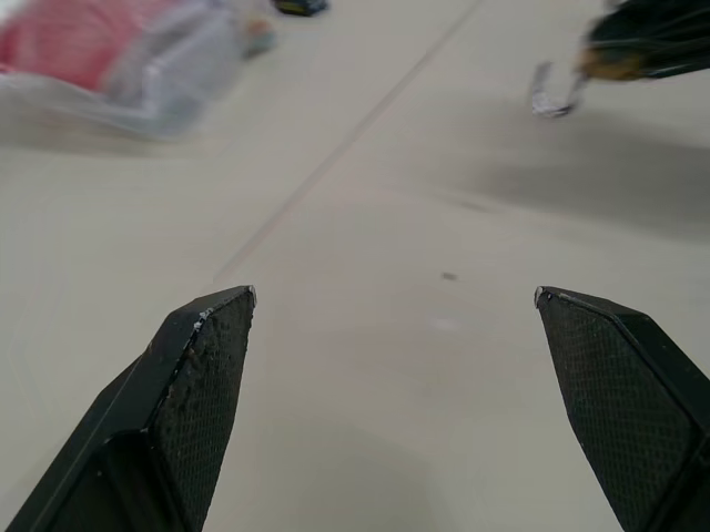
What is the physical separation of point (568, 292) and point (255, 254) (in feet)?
0.454

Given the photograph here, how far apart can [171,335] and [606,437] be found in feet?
0.243

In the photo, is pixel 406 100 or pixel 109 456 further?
pixel 406 100

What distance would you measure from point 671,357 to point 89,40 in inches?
12.56

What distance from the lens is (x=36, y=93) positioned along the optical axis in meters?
0.258

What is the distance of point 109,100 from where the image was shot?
26.7cm

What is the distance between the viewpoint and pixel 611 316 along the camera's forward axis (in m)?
0.075

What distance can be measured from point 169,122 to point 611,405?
277 millimetres

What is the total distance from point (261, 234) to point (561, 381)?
15.0 centimetres

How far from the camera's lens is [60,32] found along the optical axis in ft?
0.864

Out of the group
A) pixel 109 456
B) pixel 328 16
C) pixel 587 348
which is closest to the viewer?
pixel 109 456

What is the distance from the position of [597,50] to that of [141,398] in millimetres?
210

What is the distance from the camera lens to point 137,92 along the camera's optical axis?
26.4 centimetres

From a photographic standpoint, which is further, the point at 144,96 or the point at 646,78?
the point at 144,96

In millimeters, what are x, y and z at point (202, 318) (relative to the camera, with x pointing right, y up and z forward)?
(-26, -9, 73)

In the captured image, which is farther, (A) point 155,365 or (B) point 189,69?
(B) point 189,69

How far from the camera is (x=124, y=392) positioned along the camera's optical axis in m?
0.061

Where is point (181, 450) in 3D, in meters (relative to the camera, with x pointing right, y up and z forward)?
(-0.025, -0.026, 0.062)

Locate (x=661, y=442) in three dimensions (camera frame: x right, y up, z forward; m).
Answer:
(0.044, -0.025, 0.061)

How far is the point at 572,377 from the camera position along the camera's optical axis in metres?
0.085

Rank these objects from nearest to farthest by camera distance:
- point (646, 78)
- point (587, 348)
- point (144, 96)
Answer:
point (587, 348) → point (646, 78) → point (144, 96)

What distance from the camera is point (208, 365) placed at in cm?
7.3

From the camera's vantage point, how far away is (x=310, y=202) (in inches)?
8.60
